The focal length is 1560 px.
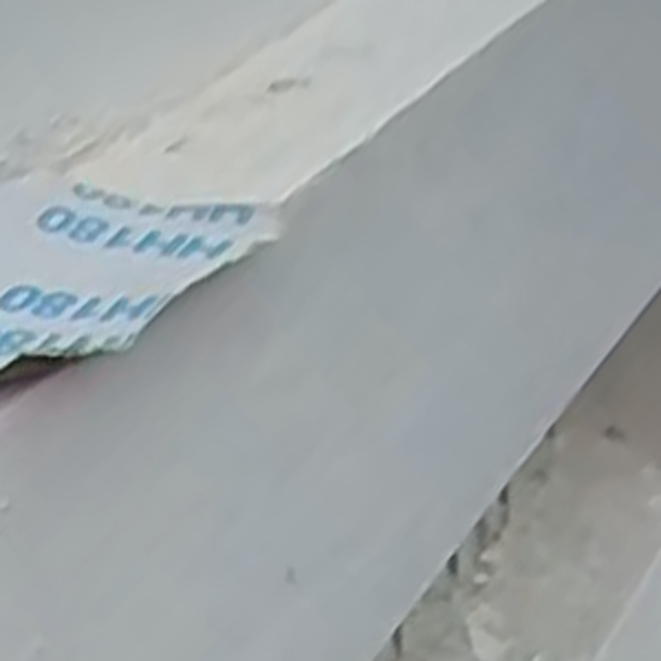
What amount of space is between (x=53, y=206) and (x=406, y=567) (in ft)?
0.645

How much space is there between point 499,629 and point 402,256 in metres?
0.596

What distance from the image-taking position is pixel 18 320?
1.057 ft

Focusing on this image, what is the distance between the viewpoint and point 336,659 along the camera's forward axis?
1.518ft

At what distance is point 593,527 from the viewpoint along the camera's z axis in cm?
109.3

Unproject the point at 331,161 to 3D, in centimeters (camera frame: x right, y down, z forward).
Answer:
(0.0, -4.2, 39.5)

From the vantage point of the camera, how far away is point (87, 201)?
0.369m

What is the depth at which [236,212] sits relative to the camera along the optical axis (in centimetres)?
36.1

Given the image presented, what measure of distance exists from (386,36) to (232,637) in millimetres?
184

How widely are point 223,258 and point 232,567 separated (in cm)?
9.8

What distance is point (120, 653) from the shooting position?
0.355 m

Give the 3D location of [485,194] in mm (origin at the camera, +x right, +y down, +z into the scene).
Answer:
(48, -42, 493)

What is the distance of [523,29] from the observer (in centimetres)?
48.7

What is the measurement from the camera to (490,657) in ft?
3.169

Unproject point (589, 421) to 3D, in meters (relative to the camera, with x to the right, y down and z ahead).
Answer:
(0.187, 0.067, 1.142)

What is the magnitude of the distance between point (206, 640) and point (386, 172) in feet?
0.437

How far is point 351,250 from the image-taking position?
41.5 centimetres
